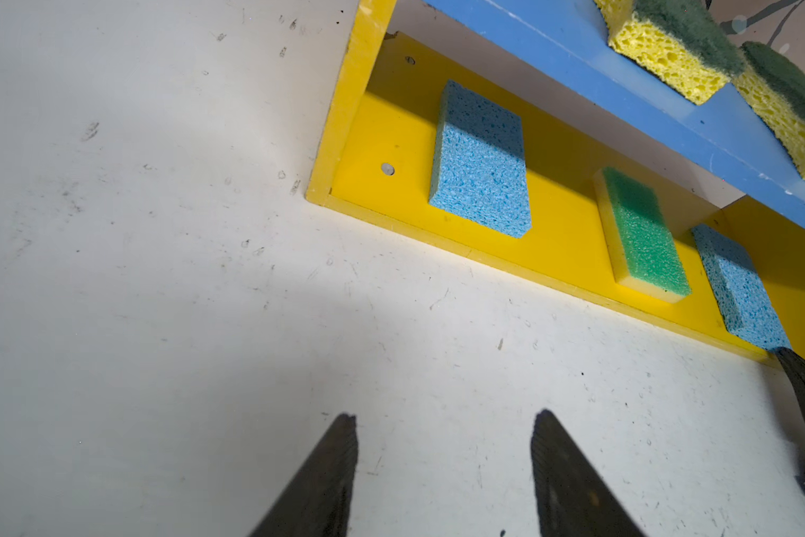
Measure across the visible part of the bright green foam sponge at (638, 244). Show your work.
Physical size ≈ 12.0 cm
Edges: (611, 168), (658, 299)
Apparent size = √((658 - 611)² + (299 - 168)²) = 139 px
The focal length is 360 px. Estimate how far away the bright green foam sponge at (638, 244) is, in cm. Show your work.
Depth = focal length × physical size / apparent size = 360 × 12.0 / 139 = 31.1 cm
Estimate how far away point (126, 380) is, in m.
0.142
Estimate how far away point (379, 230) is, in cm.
23.0
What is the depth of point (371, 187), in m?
0.230
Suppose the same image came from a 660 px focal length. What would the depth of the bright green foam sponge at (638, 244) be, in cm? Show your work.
Depth = focal length × physical size / apparent size = 660 × 12.0 / 139 = 57.0 cm
